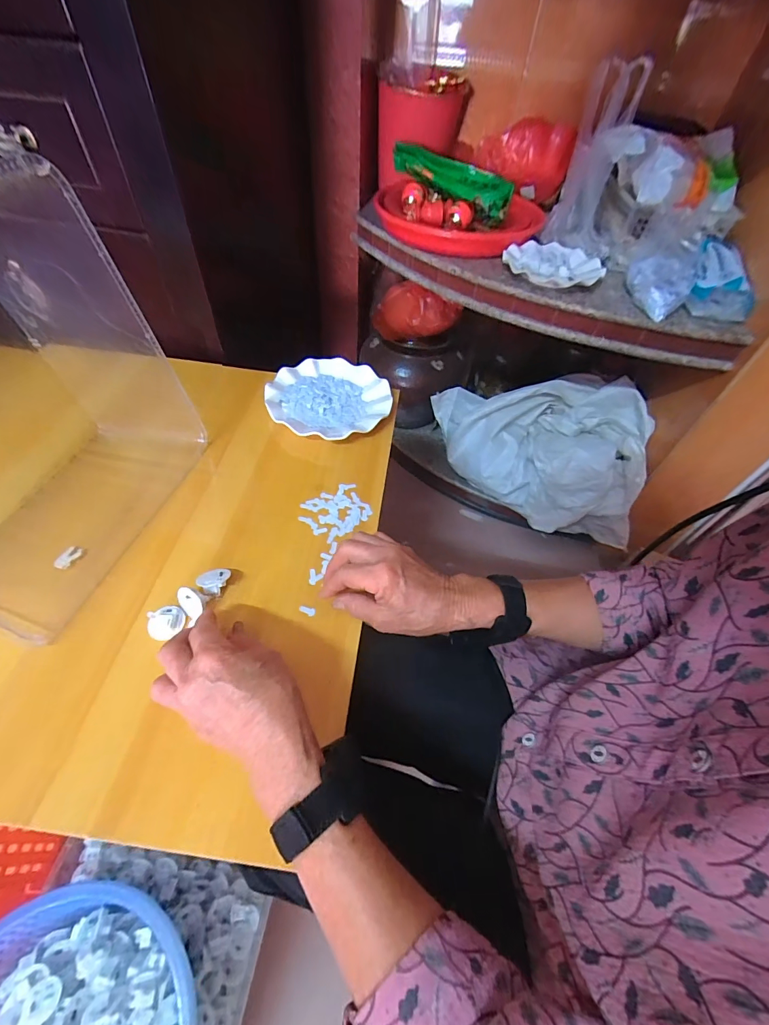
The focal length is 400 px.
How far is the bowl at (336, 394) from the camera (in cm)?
61.8
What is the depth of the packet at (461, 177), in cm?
82.5
